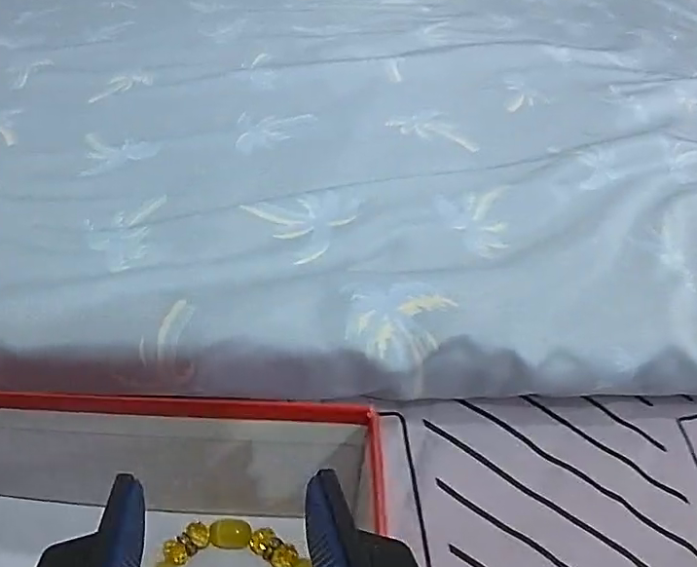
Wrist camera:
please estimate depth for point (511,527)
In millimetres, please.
It's 200 mm away.
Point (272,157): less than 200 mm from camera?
no
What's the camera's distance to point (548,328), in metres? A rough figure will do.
0.23 m or so.
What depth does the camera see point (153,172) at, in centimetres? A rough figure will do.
About 29 cm from the camera.
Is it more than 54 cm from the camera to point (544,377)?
no
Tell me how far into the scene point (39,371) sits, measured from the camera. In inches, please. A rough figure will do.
Maybe 8 in.
